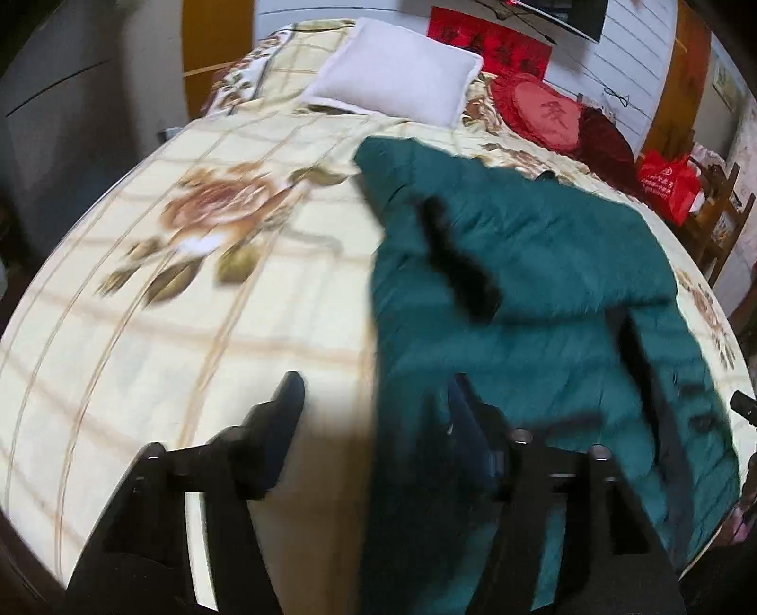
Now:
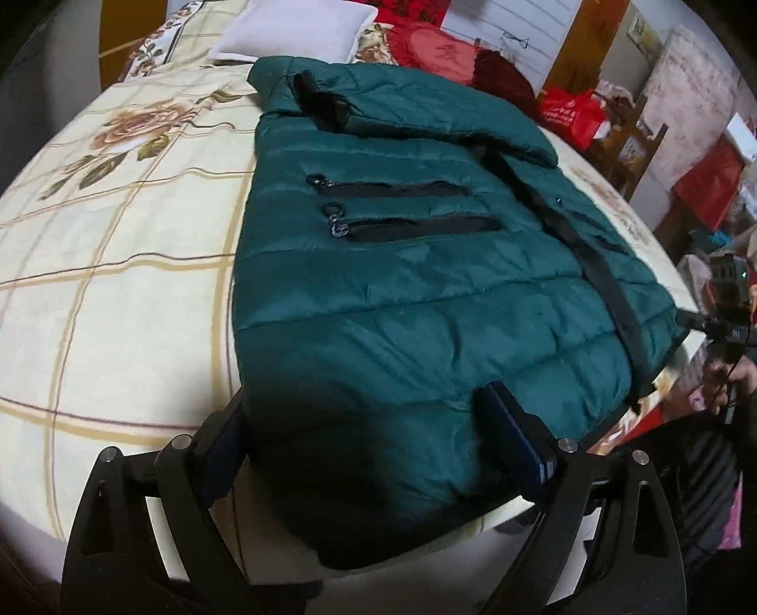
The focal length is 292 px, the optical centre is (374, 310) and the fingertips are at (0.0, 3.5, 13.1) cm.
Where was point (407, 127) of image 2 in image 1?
[556, 317]
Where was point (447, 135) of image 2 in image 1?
[592, 314]
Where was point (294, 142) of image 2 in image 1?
[428, 340]
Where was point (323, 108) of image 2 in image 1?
[464, 274]
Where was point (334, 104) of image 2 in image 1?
[484, 291]
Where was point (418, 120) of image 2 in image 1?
[568, 302]
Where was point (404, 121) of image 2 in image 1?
[554, 307]
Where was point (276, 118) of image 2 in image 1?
[399, 266]
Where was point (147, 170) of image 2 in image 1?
[231, 313]
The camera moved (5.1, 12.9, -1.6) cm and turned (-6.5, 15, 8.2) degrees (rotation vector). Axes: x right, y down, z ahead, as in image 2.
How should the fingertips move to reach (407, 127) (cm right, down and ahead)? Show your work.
In image 1: (556, 317)
Lens distortion: too large to triangulate
Depth ≈ 21.4 cm
Right of the camera ≈ 2.8 cm
Down from the camera ≈ -15.7 cm
Offset = (right, down, depth) - fingertips = (2.8, -15.7, 21.4) - (0.0, 3.5, 13.1) = (2.8, -19.2, 8.3) cm
Between the fingers? no
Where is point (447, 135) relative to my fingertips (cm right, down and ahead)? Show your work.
In image 1: (592, 314)
Lens distortion: too large to triangulate
Depth ≈ 23.4 cm
Right of the camera ≈ 6.9 cm
Down from the camera ≈ -16.6 cm
Offset = (right, down, depth) - fingertips = (6.9, -16.6, 23.4) - (0.0, 3.5, 13.1) = (6.9, -20.1, 10.3) cm
Between the fingers? no
